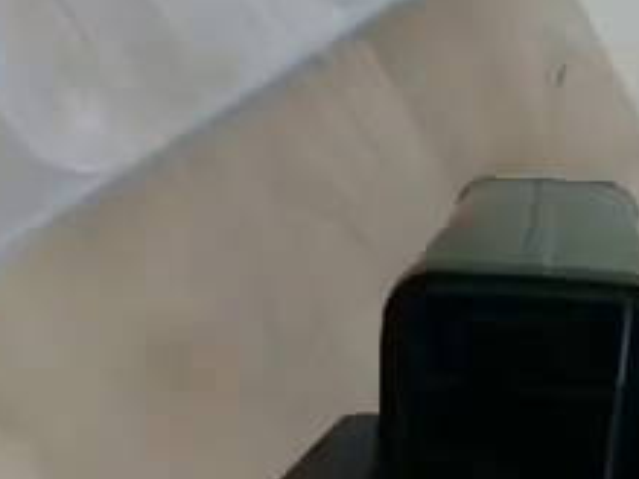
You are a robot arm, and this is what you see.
From the lens, pixel 208,416 is about 0.26 m away.
Relative to the camera, pixel 173,42 sits at a depth of 0.24 m.
The depth of pixel 427,109 is 0.23 m.
